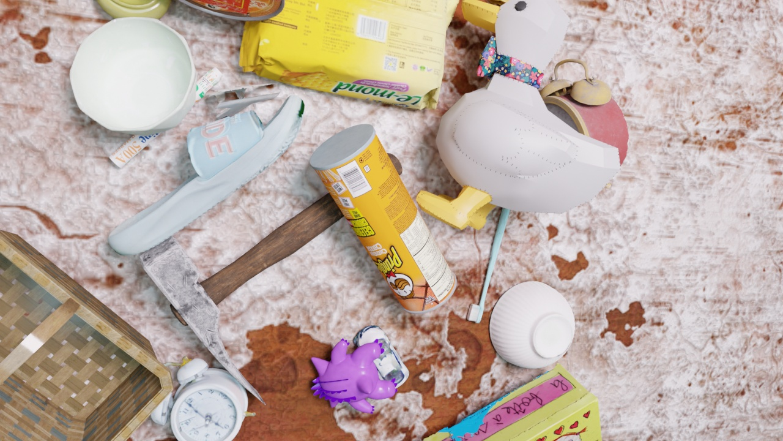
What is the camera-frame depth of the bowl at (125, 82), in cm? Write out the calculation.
Edges: (69, 75), (195, 75)
Physical size parallel to the image plane ≈ 12.6 cm
Size in the image = 195 − 69 = 126 px
Focal length ≈ 560 px
Depth = focal length × physical size / size in the image = 560 × 12.6 / 126 = 56.0 cm
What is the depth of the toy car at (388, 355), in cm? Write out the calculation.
Edges: (361, 329), (403, 383)
Physical size parallel to the image plane ≈ 8.5 cm
Size in the image = √((403 − 361)² + (383 − 329)²) = 68 px
Depth = focal length × physical size / size in the image = 560 × 8.5 / 68 = 70.0 cm
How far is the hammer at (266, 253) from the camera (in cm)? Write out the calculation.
Edges: (329, 193), (249, 391)
Physical size parallel to the image plane ≈ 24.5 cm
Size in the image = √((329 − 249)² + (391 − 193)²) = 214 px
Depth = focal length × physical size / size in the image = 560 × 24.5 / 214 = 64.1 cm
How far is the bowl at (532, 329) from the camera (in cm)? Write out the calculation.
Edges: (533, 280), (533, 368)
Physical size parallel to the image plane ≈ 11.5 cm
Size in the image = 368 − 280 = 88 px
Depth = focal length × physical size / size in the image = 560 × 11.5 / 88 = 73.2 cm
